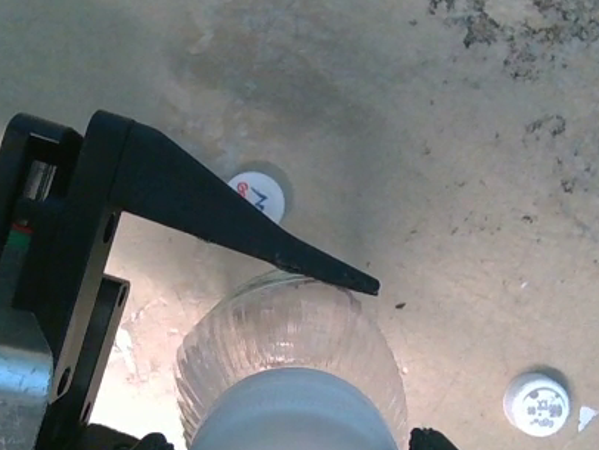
Q1. Is the 2.1in opening of the gripper too small for the white cap @ (x=536, y=400)? True or false?
A1. false

Q2. The spot occupied by the small white scrap @ (x=587, y=415) is where the white cap @ (x=536, y=400) needs to end up; what move in the camera's left/right, up/down and forward/back directions gets it there?
A2. 1.3in to the right, 0.4in down, 0.5in forward

